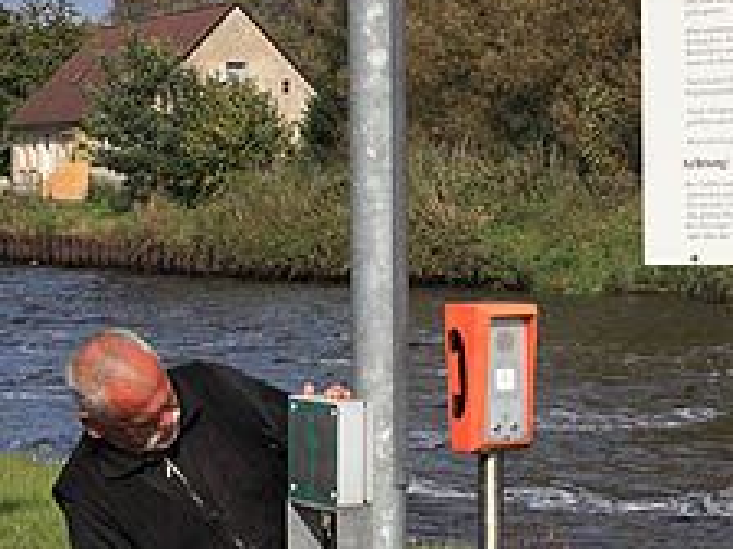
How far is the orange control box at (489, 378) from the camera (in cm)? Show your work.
Opposite edges: (487, 301), (487, 453)
Physical span ≈ 29.8 cm
Span in pixels = 453 - 301 = 152 px
Focal length ≈ 2090 px
Depth = focal length · physical span / span in pixels = 2090 · 29.8 / 152 = 409.8 cm
